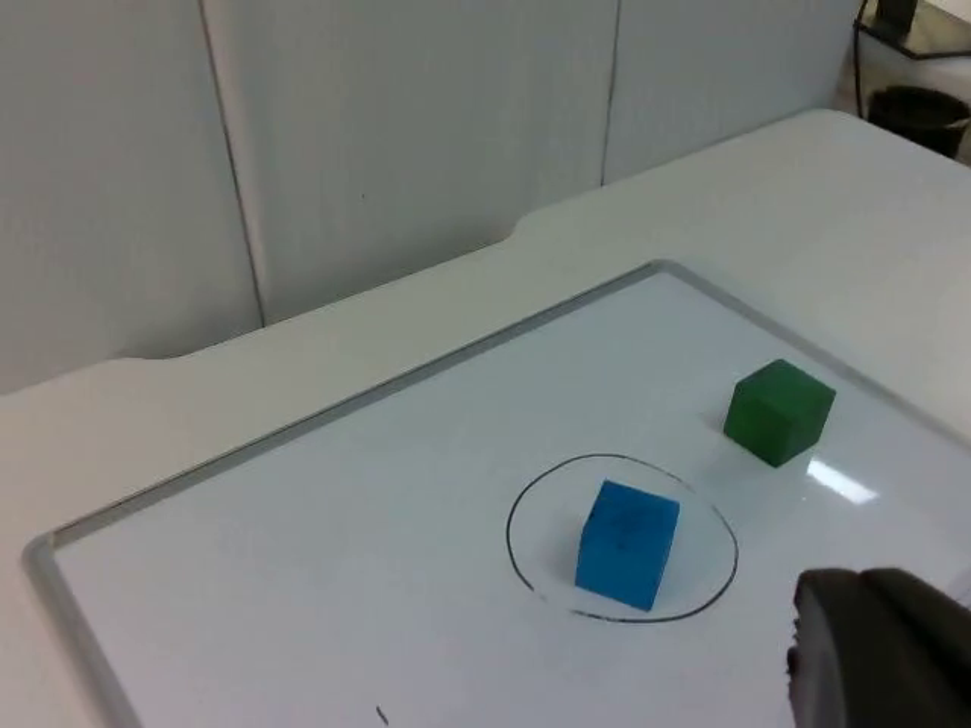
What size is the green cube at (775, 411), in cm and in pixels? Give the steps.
Actual span: about 7.3 cm
Opposite edges: (734, 387), (819, 437)
Span in the image = sqrt((819 - 734)^2 + (437 - 387)^2) = 99 px
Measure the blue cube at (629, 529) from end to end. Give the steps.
Actual span: about 6.7 cm
Opposite edges: (607, 597), (642, 492)
Span in the image = sqrt((642 - 607)^2 + (597 - 492)^2) = 111 px
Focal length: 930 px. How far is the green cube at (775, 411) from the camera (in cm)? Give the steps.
Depth = focal length * actual span / span in the image = 930 * 7.3 / 99 = 68.6 cm
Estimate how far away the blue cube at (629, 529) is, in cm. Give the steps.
Depth = focal length * actual span / span in the image = 930 * 6.7 / 111 = 56.1 cm
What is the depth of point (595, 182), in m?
0.993
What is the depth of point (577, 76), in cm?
89.3
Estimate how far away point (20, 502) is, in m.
0.619
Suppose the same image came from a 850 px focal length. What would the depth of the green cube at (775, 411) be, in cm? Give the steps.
Depth = focal length * actual span / span in the image = 850 * 7.3 / 99 = 62.7 cm
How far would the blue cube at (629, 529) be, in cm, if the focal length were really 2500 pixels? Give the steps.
Depth = focal length * actual span / span in the image = 2500 * 6.7 / 111 = 150.9 cm
